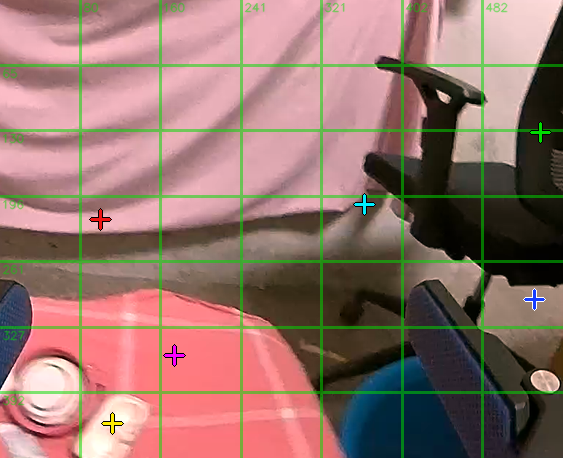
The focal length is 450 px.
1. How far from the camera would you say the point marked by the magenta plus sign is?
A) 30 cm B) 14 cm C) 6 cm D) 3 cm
A
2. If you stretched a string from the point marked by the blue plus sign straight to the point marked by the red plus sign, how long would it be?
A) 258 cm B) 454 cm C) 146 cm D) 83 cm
C
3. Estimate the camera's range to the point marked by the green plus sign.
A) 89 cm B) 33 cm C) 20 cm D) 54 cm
D
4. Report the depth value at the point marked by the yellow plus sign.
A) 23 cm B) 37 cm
A
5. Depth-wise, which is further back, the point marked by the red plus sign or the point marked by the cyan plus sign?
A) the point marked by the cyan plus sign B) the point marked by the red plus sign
A
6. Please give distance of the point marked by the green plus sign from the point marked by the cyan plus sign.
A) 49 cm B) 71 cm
B
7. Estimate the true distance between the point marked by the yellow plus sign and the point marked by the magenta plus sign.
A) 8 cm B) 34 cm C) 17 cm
A
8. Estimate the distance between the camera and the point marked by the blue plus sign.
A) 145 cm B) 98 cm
A
